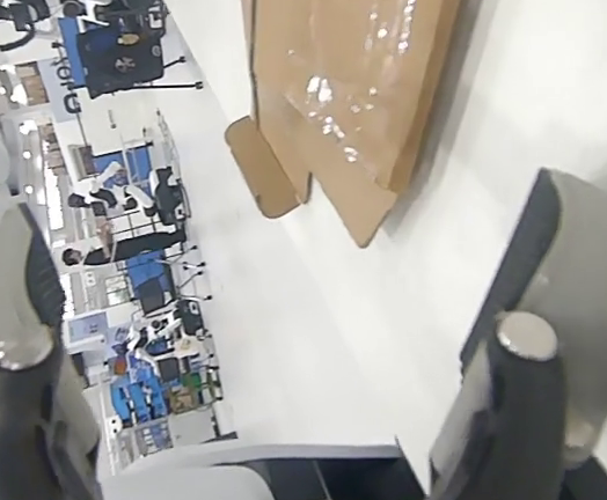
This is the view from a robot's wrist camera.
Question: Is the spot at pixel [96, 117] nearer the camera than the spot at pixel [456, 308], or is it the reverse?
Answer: the spot at pixel [456, 308]

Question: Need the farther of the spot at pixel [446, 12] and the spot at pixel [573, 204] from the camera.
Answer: the spot at pixel [446, 12]

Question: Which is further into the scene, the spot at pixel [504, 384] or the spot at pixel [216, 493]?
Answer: the spot at pixel [216, 493]

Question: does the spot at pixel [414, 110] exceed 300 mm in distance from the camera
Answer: no

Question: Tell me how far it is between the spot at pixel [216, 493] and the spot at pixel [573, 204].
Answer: 500 mm

